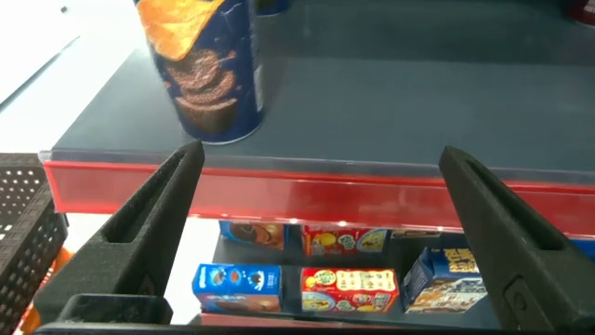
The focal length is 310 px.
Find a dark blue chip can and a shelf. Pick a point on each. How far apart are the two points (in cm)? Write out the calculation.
Dark blue chip can: at (213, 79), depth ≈ 17.9 cm
Shelf: at (390, 102), depth ≈ 24.4 cm
Gap in the image plane ≈ 12.5 cm
Depth gap = 24.4 - 17.9 = 6.5 cm
Distance = sqrt(gap in the image plane^2 + depth gap^2) = sqrt(12.5^2 + 6.5^2) = 14.1 cm
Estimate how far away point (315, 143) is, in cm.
21.4
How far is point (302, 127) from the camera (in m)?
0.225
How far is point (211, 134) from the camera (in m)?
0.208
